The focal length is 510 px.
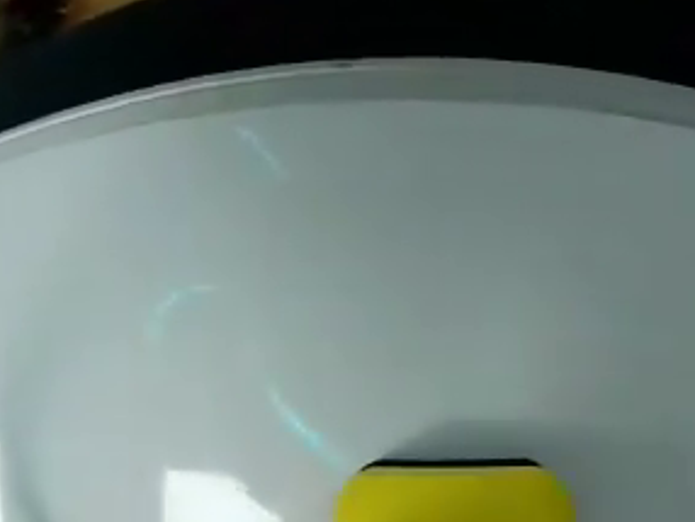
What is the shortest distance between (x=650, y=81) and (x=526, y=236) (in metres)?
0.069

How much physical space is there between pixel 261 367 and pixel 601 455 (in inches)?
3.58

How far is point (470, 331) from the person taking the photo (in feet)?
0.405

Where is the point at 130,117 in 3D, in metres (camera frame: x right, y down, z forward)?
(-0.080, -0.056, 0.172)

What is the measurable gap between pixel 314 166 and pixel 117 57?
0.370ft

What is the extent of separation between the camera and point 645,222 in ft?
0.399

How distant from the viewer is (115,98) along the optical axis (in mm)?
178

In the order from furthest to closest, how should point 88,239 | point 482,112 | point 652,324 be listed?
point 88,239
point 482,112
point 652,324

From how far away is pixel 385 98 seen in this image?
0.488ft

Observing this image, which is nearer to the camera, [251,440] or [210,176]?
[251,440]

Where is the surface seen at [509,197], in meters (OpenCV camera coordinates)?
(0.042, -0.018, 0.132)

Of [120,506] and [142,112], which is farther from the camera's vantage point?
[142,112]

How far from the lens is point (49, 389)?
149 mm

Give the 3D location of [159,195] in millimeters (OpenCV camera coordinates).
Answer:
(-61, -23, 158)

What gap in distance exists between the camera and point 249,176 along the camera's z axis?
0.151 metres

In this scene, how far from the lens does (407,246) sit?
13.4 centimetres

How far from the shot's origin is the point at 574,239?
0.124 metres

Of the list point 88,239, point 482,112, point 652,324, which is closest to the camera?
point 652,324

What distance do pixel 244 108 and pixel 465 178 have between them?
7.5 centimetres

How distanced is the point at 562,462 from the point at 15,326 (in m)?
0.186

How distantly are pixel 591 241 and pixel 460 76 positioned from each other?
2.49 inches

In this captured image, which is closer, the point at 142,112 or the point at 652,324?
the point at 652,324

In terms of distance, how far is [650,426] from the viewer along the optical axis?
0.349 ft
